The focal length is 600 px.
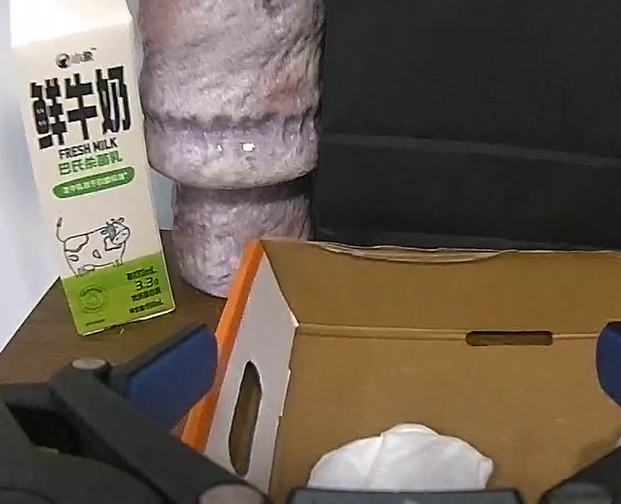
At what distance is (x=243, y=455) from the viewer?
0.265 m

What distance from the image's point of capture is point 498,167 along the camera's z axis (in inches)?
13.43

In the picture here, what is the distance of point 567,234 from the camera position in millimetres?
350

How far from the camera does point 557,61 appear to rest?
0.303 meters

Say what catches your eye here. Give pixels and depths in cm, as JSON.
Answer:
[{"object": "wooden table", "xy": [37, 344], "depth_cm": 37.7}, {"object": "cardboard box", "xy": [492, 296], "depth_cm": 35.9}, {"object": "black paper bag", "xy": [532, 33], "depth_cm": 30.0}]

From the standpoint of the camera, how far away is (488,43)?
0.309 m

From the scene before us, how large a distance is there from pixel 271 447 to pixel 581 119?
0.832 ft

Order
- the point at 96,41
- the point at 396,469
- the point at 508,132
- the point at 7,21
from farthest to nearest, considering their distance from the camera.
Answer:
the point at 7,21, the point at 508,132, the point at 96,41, the point at 396,469

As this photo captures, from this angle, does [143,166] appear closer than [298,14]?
No

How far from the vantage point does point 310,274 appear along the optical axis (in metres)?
0.365

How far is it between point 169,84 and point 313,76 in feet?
0.286

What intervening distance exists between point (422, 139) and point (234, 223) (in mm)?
134

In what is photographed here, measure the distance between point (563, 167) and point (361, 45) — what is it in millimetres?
141

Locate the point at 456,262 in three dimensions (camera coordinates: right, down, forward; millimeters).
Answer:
(86, 7, 349)

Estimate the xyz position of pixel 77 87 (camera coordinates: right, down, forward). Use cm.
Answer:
(-13.3, -8.8, 30.9)

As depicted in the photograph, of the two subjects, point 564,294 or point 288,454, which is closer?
point 288,454

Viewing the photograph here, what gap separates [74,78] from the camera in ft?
1.003

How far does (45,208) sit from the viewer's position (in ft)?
1.092
